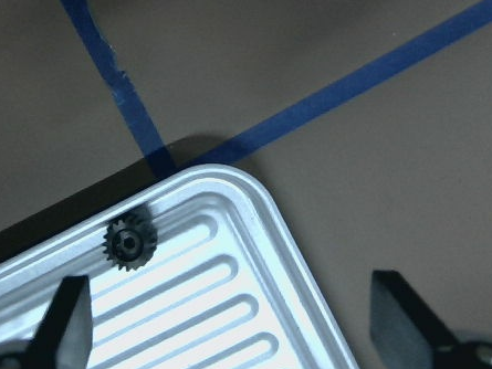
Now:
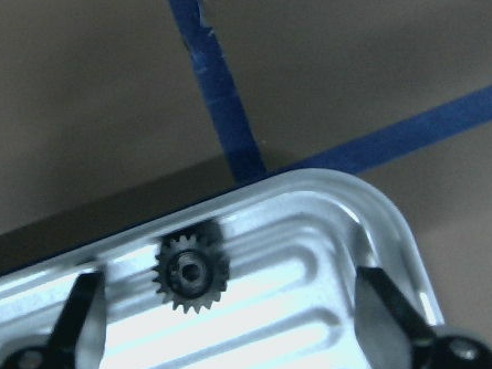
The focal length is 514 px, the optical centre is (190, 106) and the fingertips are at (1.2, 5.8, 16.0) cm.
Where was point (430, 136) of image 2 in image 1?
[288, 127]
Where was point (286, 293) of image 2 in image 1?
[198, 247]
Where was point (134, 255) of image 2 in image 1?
[89, 237]
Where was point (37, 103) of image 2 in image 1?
[7, 140]
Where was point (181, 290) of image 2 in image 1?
[124, 255]
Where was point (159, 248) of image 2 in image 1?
[106, 229]
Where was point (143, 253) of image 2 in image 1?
[94, 234]
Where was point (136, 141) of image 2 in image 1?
[81, 157]
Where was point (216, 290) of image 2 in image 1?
[146, 253]
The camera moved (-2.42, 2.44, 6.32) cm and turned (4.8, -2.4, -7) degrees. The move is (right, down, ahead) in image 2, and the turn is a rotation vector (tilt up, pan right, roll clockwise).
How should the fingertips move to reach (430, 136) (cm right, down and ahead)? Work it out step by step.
Match in image 1: (288, 127)
Lens distortion: small
Corrected for the turn = (288, 127) rotated by (-4.8, 2.4, 7) degrees = (305, 184)
Shift in x = 305 - 430 = -125 px
Pixels from centre = 305 - 190 = 115 px
Depth = (focal length * move right - pixels from centre * move ahead) / shift = (514 * (-2.42) - 115 * 6.32) / (-125) = (-1243.88 - 726.8) / (-125) = -1970.68 / (-125) = 15.8 cm
Right of the camera = (x - centre x) * depth / focal length = (430 - 190) * 15.8 / 514 = 7.4 cm
Down from the camera = (y - centre y) * depth / focal length = (136 - 106) * 15.8 / 514 = 0.9 cm
Offset = (right, down, depth) - fingertips = (7.4, 0.9, 15.8) - (1.2, 5.8, 16.0) = (6.2, -4.9, -0.2) cm
Between the fingers? no
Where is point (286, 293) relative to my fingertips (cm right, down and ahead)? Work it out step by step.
Match in image 1: (198, 247)
Lens distortion: small
Corrected for the turn = (198, 247) rotated by (-4.8, 2.4, 7) degrees = (200, 296)
Shift in x = 200 - 286 = -86 px
Pixels from centre = 200 - 190 = 10 px
Depth = (focal length * move right - pixels from centre * move ahead) / shift = (514 * (-2.42) - 10 * 6.32) / (-86) = (-1243.88 - 63.2) / (-86) = -1307.08 / (-86) = 15.2 cm
Right of the camera = (x - centre x) * depth / focal length = (286 - 190) * 15.2 / 514 = 2.8 cm
Down from the camera = (y - centre y) * depth / focal length = (293 - 106) * 15.2 / 514 = 5.5 cm
Offset = (right, down, depth) - fingertips = (2.8, 5.5, 15.2) - (1.2, 5.8, 16.0) = (1.6, -0.3, -0.8) cm
Between the fingers? yes
